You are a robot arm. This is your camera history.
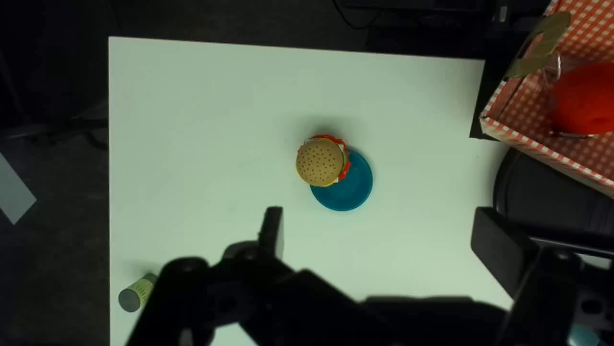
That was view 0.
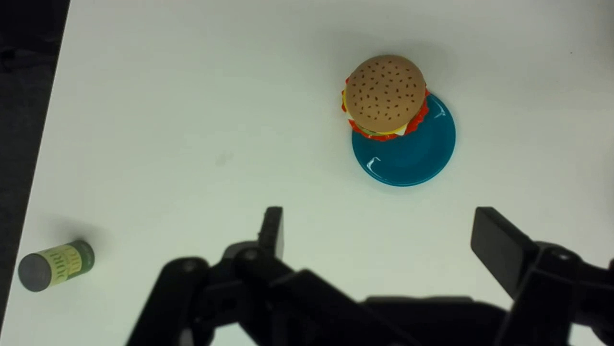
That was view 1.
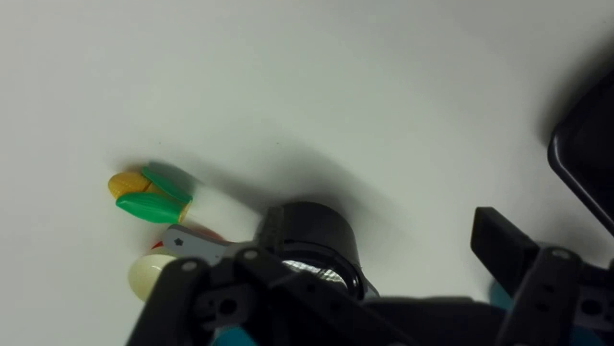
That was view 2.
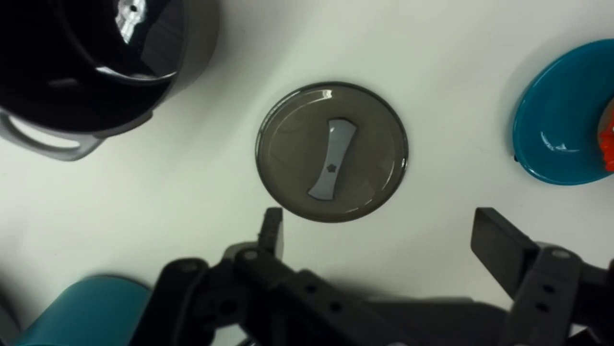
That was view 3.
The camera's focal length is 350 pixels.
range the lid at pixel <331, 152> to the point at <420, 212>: 9cm
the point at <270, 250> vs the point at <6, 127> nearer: the point at <270, 250>
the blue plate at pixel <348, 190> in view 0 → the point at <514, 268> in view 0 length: 42cm
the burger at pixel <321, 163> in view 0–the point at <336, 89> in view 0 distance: 13cm
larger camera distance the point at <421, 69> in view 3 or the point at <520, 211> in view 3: the point at <520, 211> in view 3
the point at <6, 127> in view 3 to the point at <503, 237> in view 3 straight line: 23cm
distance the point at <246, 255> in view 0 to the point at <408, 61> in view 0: 46cm
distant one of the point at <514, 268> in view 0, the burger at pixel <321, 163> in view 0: the burger at pixel <321, 163> in view 0
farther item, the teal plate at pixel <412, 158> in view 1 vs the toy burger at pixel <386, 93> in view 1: the teal plate
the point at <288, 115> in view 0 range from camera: 56cm
